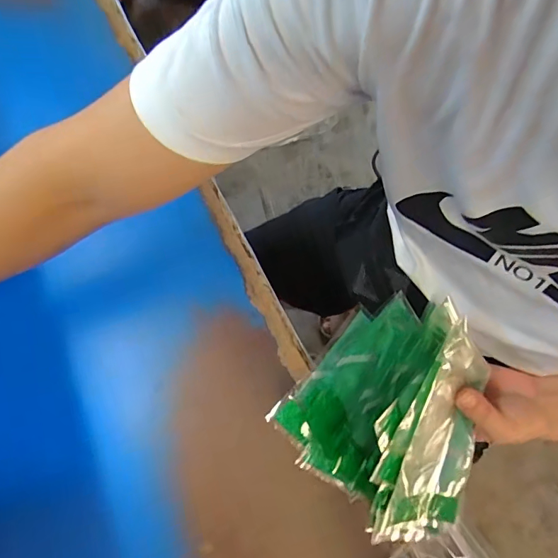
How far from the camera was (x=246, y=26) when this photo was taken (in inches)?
9.01

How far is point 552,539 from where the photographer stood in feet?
3.28

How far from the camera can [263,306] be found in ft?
1.43

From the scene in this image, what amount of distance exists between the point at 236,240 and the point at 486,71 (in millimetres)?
301

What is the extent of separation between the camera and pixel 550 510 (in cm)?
101.0

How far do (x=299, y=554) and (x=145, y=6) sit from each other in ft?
5.44

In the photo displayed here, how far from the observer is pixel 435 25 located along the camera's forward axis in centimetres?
19.2

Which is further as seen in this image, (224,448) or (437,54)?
(224,448)

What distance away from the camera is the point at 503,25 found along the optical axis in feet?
0.62

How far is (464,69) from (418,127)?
0.05m

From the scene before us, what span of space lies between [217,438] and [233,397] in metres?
0.04

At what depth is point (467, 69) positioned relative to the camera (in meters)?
0.20

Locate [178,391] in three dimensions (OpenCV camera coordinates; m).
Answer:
(-0.101, 0.113, 0.424)

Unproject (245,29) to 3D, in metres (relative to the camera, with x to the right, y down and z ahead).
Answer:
(-0.019, -0.140, 0.230)

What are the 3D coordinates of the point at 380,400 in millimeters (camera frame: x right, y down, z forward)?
(83, 99, 347)

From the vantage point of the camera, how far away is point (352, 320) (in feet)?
1.32

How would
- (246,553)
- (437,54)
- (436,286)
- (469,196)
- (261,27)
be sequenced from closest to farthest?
(437,54)
(261,27)
(469,196)
(246,553)
(436,286)

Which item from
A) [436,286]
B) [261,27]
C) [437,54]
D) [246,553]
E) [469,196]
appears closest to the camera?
[437,54]

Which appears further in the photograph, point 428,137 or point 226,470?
point 226,470

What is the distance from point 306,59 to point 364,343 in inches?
9.74

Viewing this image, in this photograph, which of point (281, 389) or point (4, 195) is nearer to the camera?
point (4, 195)

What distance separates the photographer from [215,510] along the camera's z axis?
39.7 centimetres

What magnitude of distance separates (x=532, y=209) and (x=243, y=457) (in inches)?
12.97
